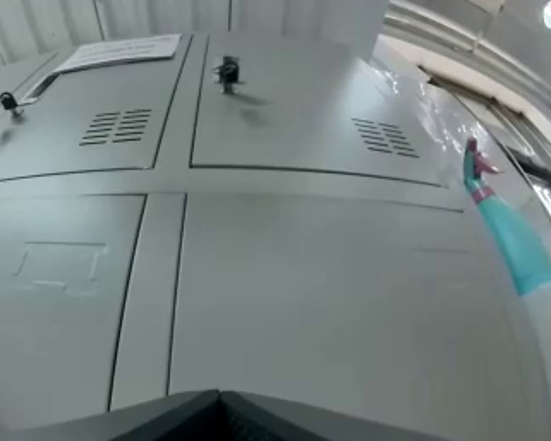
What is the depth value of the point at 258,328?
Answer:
About 13.6 cm
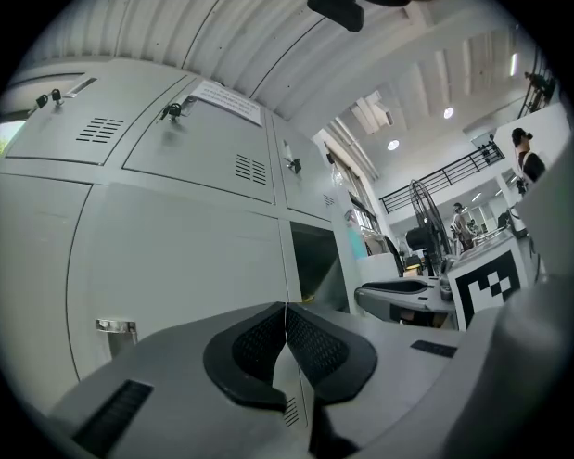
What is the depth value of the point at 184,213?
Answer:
About 15.7 cm
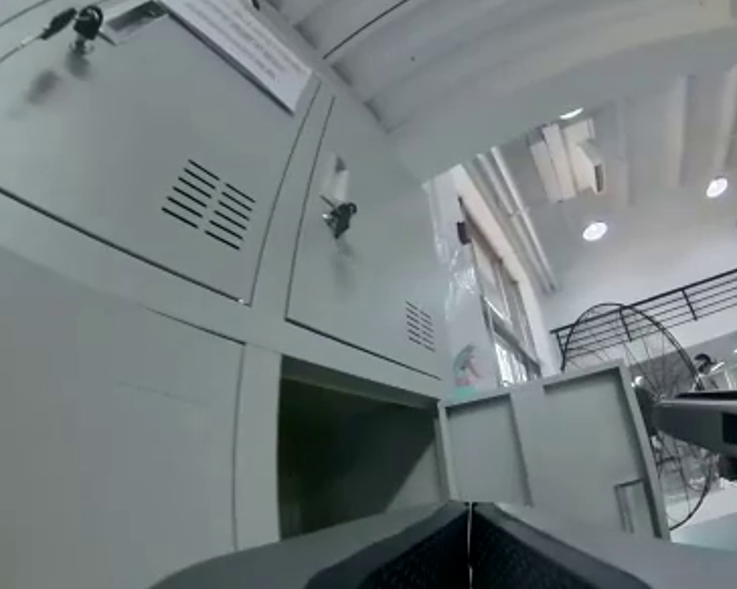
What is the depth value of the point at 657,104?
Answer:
About 269.2 cm
